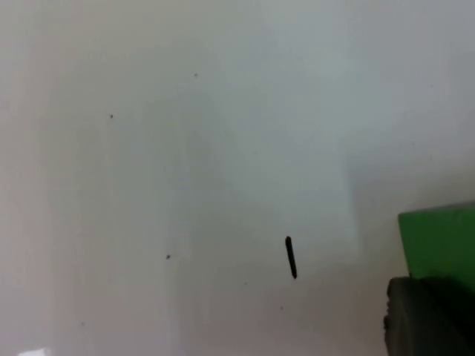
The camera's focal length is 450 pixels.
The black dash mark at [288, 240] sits 13.9 centimetres from the camera.
